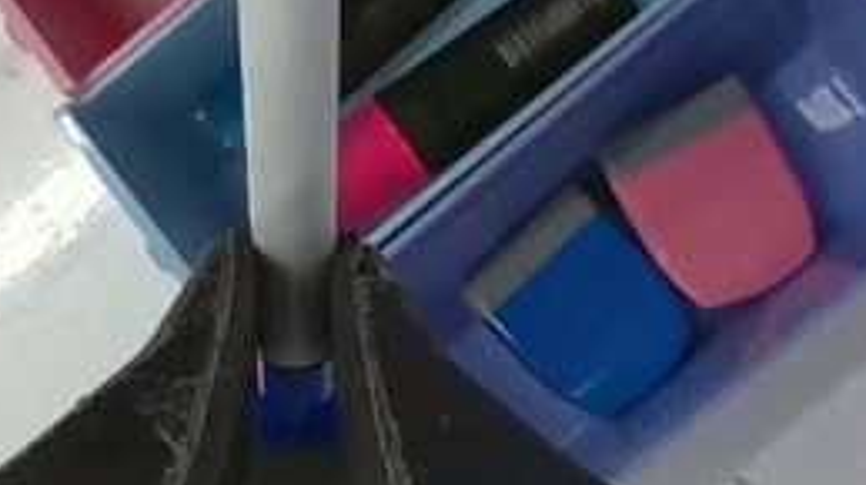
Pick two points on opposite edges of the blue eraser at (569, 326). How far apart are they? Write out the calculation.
Actual size ≈ 4.2 cm
Endpoints: (529, 368), (644, 252)
Size in the image = sqrt((644 - 529)^2 + (368 - 252)^2) = 163 px
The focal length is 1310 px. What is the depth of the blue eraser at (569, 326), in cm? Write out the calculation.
Depth = focal length * actual size / size in the image = 1310 * 4.2 / 163 = 33.8 cm
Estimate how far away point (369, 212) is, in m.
0.36
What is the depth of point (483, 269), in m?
0.34
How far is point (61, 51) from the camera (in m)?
0.33
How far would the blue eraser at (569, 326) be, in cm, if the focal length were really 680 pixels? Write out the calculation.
Depth = focal length * actual size / size in the image = 680 * 4.2 / 163 = 17.5 cm
